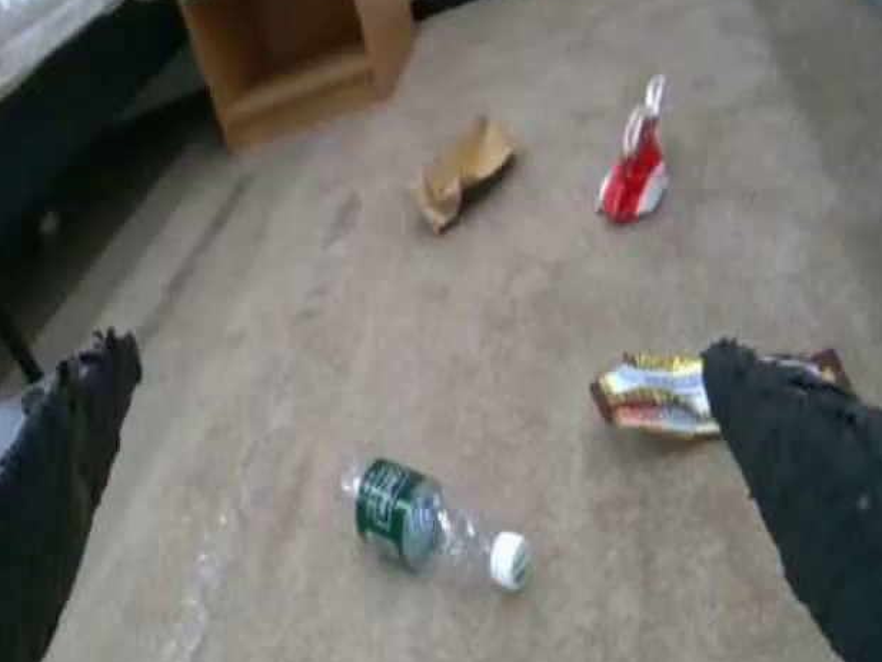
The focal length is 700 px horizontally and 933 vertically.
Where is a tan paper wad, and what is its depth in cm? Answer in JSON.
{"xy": [462, 172], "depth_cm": 99.6}
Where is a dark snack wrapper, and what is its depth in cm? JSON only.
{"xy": [659, 393], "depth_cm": 58.5}
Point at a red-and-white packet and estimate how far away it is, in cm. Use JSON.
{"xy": [636, 168], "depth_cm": 85.5}
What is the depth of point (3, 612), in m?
0.079
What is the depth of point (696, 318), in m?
0.682
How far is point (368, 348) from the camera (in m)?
0.870
